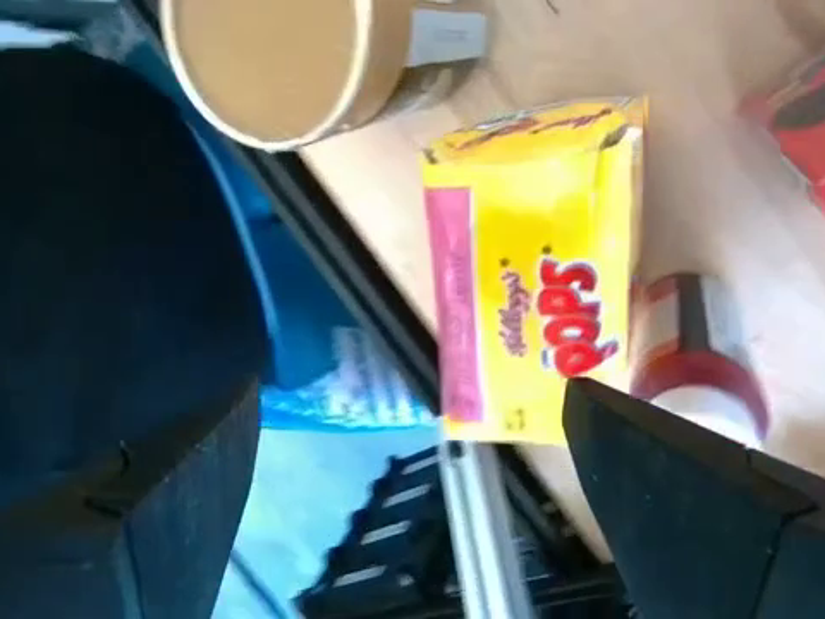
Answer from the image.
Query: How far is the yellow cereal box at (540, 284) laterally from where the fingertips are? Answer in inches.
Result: Right 1.4 in
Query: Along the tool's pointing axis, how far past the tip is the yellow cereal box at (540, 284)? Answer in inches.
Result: About 1.8 in
